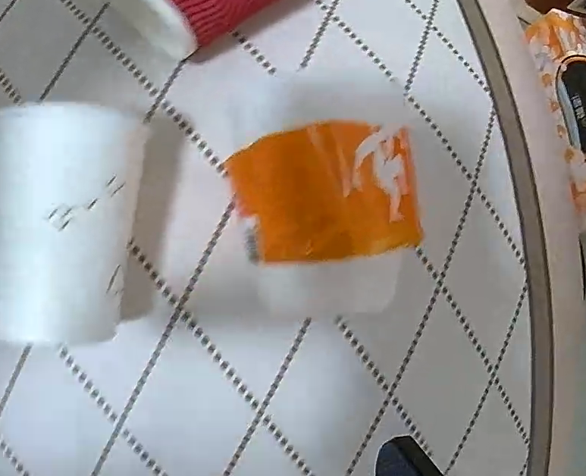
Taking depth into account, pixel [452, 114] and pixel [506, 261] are 11.7 centimetres apart.
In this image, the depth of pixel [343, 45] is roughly 32.3 centimetres.
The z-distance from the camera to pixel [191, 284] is 27.7 centimetres.
